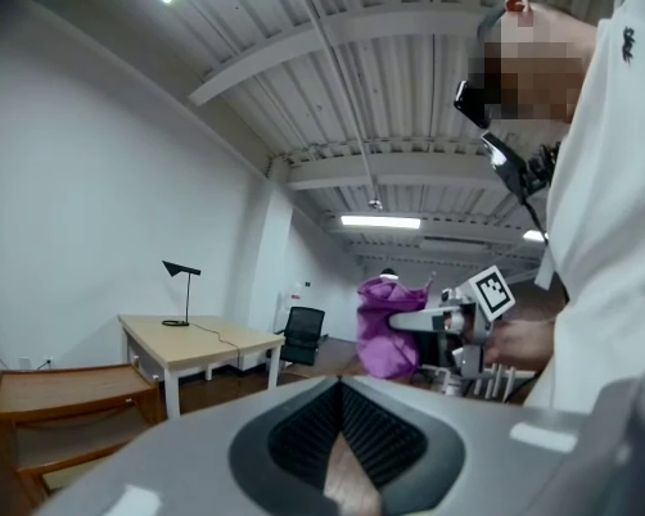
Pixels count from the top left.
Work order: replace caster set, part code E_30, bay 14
the spot at (380,330) further from lens than the spot at (446,193)
(Y/N)
N.
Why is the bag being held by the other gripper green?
It's purple, not green.
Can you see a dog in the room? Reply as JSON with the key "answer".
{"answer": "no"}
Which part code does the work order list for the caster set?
E_30
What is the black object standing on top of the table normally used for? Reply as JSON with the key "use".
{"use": "lighting up a desk or work area"}
